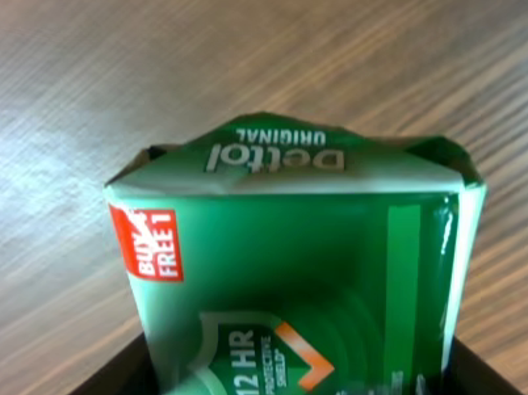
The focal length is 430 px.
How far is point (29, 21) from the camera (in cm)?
15.4
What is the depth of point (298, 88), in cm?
15.5
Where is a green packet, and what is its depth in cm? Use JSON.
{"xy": [296, 223], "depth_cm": 5.8}
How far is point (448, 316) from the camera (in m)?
0.064
